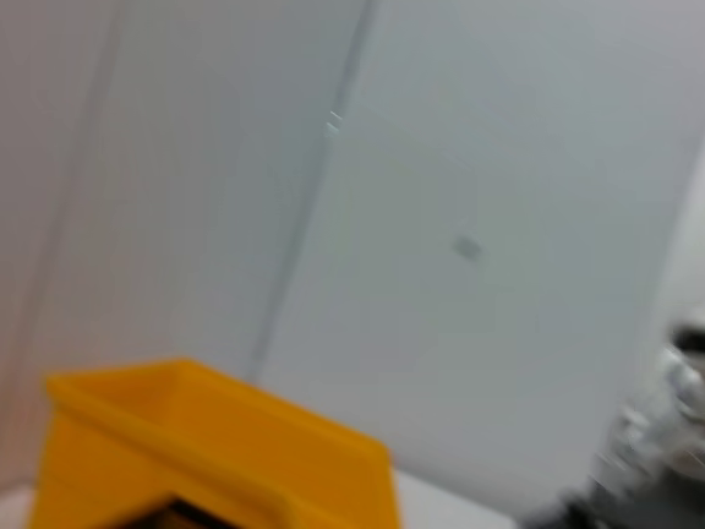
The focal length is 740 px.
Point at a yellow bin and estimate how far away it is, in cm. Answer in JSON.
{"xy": [213, 431], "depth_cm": 55.8}
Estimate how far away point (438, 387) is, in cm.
84.7
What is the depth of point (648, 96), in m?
0.805
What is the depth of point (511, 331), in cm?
83.0
